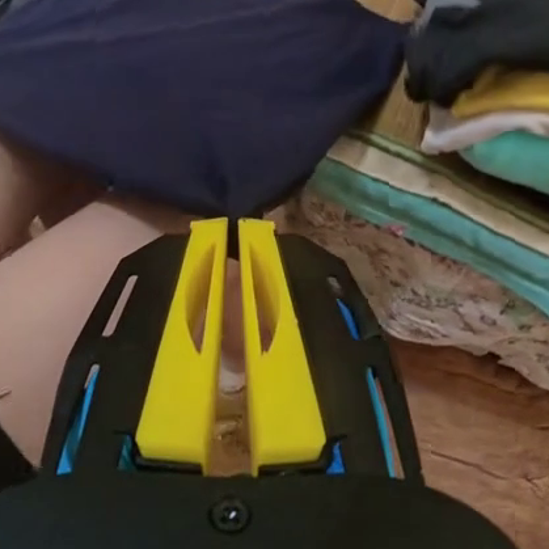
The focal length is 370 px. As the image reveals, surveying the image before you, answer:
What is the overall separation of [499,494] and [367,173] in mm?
775

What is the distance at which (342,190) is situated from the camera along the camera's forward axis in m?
0.33

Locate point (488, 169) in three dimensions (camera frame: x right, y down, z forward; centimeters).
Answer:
(16.1, -7.2, 24.3)

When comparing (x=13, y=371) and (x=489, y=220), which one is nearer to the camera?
(x=13, y=371)

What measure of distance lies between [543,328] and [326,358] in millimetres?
412

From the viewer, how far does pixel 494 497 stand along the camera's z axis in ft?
2.11

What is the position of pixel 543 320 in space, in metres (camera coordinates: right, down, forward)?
(0.287, 0.057, 0.340)

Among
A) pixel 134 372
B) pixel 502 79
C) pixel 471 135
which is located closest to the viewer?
pixel 134 372

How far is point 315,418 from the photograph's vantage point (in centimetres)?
6.8

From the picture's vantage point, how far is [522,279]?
0.30 metres

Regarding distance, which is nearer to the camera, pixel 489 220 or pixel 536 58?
pixel 536 58

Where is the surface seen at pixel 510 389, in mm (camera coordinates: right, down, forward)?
(527, 266, 723)

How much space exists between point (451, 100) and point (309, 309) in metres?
0.22

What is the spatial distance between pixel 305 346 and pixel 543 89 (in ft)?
0.73

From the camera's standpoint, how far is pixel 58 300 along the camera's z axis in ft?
0.69

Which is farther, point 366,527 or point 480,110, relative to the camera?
point 480,110

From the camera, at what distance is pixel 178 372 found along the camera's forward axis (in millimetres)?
72

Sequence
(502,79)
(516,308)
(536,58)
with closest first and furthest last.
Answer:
(536,58)
(502,79)
(516,308)

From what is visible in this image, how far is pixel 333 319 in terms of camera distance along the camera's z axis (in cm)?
8.6

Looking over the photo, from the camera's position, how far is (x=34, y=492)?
46mm

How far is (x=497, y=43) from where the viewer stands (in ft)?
0.56

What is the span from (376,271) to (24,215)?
0.43m

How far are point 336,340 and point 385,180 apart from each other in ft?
0.82
